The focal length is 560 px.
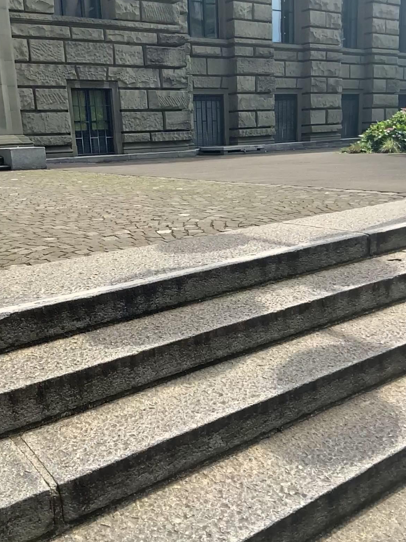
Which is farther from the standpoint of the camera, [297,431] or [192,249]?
[192,249]

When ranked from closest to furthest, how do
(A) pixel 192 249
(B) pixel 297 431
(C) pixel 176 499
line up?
1. (C) pixel 176 499
2. (B) pixel 297 431
3. (A) pixel 192 249

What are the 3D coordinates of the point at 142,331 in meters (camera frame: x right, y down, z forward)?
(-0.23, 0.23, 2.15)

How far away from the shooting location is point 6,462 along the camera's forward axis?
158cm

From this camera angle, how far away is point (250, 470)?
176 cm

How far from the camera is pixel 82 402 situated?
1.82 meters

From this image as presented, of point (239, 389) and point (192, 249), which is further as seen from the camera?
point (192, 249)

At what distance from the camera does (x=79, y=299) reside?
84.5 inches

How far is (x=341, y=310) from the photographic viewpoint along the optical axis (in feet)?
8.40

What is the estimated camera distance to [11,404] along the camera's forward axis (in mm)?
1693

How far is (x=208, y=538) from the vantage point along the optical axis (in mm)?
1478

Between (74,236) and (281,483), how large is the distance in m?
2.18

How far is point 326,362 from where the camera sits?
2.21 metres

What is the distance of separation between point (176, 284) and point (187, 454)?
0.87 m

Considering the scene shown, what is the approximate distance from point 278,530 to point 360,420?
2.10 feet

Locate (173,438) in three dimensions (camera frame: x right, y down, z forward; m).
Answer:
(-0.09, 0.51, 1.69)

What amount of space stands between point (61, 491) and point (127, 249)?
5.44 feet

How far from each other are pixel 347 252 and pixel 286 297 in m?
0.69

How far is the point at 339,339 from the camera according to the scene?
2391 millimetres

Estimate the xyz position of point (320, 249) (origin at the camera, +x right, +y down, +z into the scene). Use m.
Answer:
(0.63, -0.11, 2.99)

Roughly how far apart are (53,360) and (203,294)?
2.58 feet

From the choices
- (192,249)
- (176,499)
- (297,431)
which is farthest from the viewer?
(192,249)
